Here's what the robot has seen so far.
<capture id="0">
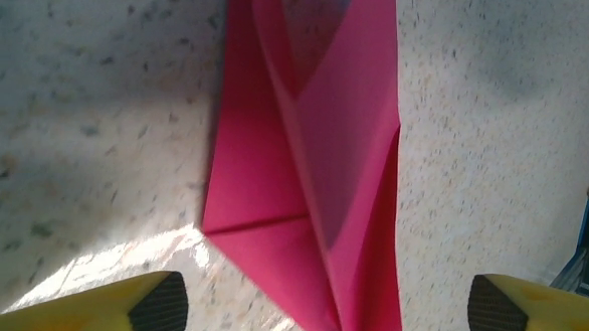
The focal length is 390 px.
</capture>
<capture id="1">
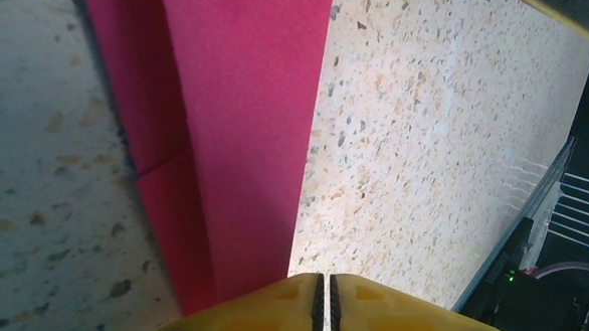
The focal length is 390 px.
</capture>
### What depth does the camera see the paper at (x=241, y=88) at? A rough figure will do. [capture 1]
I'd estimate 0.07 m.

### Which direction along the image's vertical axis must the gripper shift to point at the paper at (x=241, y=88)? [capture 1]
Up, toward the paper at (x=241, y=88).

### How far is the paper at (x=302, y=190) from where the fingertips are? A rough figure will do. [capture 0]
Estimated at 0.06 m.

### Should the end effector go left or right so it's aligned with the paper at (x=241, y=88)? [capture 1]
Should be left.

